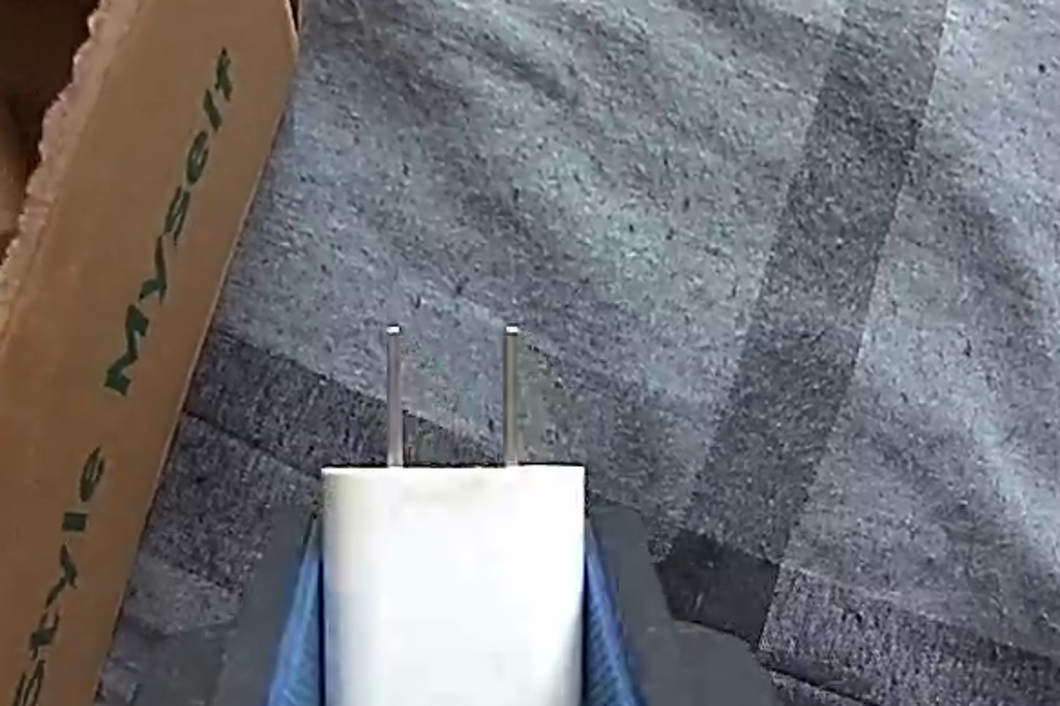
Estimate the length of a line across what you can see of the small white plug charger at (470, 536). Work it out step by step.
Physical size ≈ 2.7 cm
Endpoints: (323, 536), (585, 536)
Apparent size = 585 - 323 = 262 px
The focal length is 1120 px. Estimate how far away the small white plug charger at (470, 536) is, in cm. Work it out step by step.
Depth = focal length * physical size / apparent size = 1120 * 2.7 / 262 = 11.5 cm
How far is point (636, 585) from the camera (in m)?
0.106
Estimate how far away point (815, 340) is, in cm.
25.3
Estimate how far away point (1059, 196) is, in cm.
26.6
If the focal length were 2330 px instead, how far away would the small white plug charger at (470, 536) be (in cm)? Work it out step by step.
Depth = focal length * physical size / apparent size = 2330 * 2.7 / 262 = 24.0 cm
